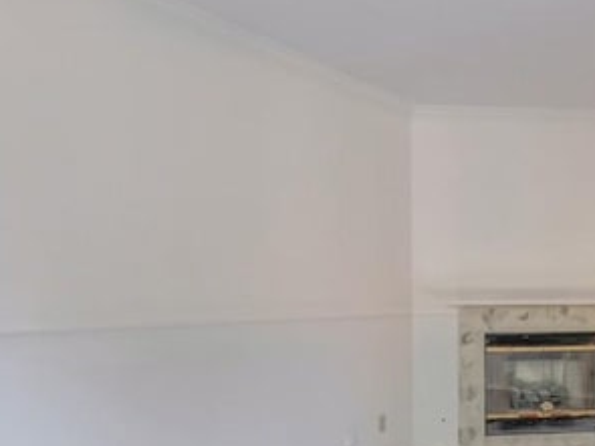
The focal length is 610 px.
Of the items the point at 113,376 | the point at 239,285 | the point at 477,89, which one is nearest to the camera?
the point at 113,376

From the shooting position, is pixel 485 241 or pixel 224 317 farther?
pixel 485 241

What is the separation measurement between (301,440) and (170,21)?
7.39 feet

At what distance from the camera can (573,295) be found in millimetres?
4237

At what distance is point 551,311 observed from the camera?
4.30 meters

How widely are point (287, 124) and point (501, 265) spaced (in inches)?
76.4

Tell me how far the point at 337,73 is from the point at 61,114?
1752 mm

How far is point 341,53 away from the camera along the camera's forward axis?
11.8 ft

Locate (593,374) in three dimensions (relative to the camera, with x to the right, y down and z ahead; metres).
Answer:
(2.25, 1.14, 4.28)

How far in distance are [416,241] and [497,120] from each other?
1083mm

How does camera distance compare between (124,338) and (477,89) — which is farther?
(477,89)

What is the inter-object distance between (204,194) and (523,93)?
92.5 inches

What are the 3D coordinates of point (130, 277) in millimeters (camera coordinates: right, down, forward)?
(-713, 253, 2792)

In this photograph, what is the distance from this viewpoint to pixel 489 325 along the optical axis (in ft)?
14.1

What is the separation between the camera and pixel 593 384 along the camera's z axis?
14.0ft

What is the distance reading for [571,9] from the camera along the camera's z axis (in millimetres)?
2894

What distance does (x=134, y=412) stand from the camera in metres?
2.71

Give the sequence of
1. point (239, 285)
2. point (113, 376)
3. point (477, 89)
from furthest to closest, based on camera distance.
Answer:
point (477, 89)
point (239, 285)
point (113, 376)

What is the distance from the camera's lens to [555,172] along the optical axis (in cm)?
445

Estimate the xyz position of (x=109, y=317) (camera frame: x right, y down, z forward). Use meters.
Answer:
(-0.78, 0.41, 2.69)

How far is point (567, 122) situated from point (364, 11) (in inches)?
87.0

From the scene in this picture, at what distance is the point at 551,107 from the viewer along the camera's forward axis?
441cm

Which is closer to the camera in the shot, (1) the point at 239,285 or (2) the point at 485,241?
(1) the point at 239,285
